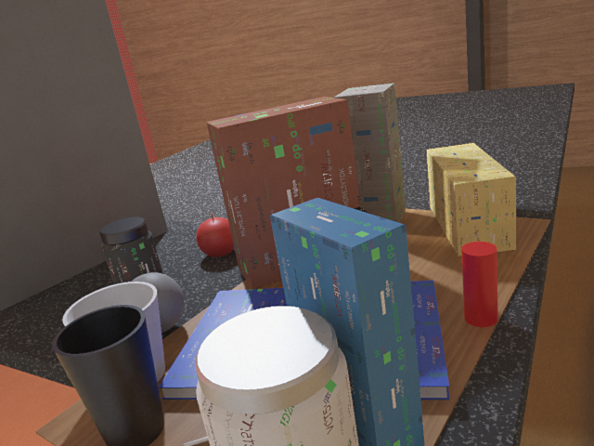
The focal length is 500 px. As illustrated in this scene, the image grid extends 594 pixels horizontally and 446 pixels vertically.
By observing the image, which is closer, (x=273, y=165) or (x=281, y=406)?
(x=281, y=406)

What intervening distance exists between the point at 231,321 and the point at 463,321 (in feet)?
0.907

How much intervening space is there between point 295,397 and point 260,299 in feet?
1.053

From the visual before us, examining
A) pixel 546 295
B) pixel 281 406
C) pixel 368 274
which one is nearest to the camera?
pixel 281 406

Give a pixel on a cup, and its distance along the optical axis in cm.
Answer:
[114, 373], 35.7 cm

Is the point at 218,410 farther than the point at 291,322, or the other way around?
the point at 291,322

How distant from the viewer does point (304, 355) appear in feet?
0.828

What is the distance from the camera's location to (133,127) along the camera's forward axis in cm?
79.2

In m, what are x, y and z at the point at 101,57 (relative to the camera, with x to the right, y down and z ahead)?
(-0.290, -0.246, 0.739)

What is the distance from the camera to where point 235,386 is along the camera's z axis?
239 millimetres

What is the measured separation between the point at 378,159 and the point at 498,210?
0.173 m

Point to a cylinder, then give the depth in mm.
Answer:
(480, 283), 451 mm

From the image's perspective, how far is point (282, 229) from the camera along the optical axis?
313 mm

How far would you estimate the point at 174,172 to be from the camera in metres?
1.275

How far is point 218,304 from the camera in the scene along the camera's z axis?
561mm

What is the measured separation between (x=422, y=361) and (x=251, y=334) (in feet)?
0.643

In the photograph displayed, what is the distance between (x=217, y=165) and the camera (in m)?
0.604

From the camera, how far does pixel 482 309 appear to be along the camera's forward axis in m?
0.461

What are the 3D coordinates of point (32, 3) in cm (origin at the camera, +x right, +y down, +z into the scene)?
(-35.0, -29.1, 66.0)

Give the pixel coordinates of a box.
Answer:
(472, 197)
